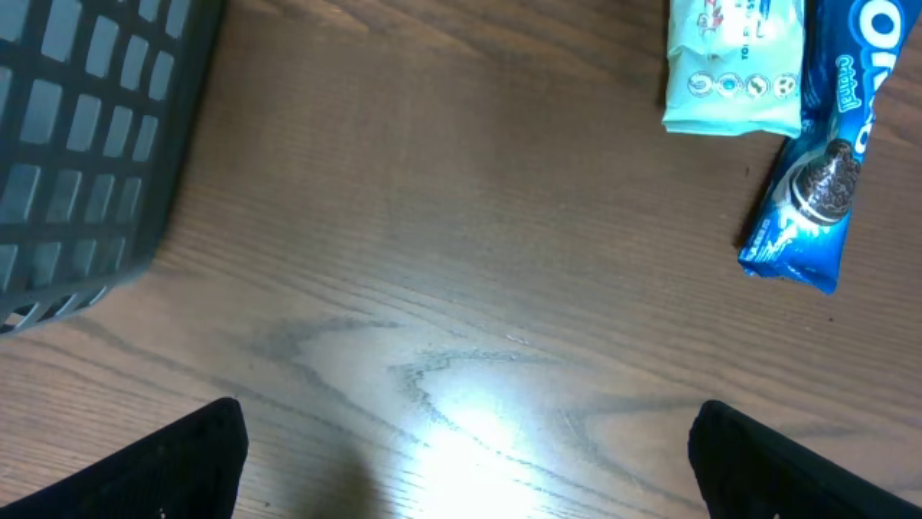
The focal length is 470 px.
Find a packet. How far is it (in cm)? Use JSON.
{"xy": [735, 55], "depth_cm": 25.8}
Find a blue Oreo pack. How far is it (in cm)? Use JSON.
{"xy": [859, 30], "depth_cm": 24.4}
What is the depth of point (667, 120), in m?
0.278
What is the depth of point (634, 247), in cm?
30.3
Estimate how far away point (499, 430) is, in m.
0.312
